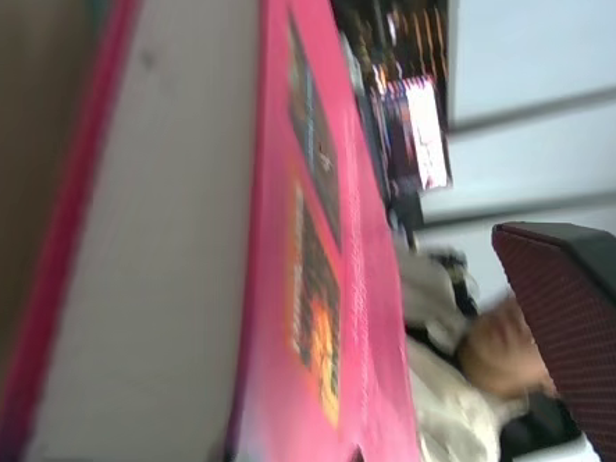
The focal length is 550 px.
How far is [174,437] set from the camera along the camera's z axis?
0.213ft

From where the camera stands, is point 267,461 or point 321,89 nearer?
point 267,461

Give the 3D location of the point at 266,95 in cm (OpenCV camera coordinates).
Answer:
(-0.8, -2.5, 10.3)

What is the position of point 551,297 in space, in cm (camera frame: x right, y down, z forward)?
(4.1, 1.1, 9.4)

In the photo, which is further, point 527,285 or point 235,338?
point 527,285

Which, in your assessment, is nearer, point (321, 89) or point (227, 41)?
point (227, 41)

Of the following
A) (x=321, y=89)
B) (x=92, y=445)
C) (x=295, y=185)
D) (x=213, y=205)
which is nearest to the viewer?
(x=92, y=445)

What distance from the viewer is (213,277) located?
0.257 feet

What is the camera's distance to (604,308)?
0.08 meters

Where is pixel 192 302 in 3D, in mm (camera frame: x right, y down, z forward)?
(-16, 10, 76)

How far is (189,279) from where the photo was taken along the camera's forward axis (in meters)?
0.08

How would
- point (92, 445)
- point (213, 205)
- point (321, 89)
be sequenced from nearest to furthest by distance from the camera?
point (92, 445) → point (213, 205) → point (321, 89)

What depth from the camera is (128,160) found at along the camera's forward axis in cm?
8.5

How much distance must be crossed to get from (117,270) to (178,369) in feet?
0.06

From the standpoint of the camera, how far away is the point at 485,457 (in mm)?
796

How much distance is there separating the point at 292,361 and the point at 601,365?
4.6 cm

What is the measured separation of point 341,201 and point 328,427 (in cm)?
6.9

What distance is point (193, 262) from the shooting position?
0.260 feet

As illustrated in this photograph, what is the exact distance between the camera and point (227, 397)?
6.9 centimetres

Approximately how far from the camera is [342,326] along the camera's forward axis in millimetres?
132

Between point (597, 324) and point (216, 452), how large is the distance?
0.183 ft
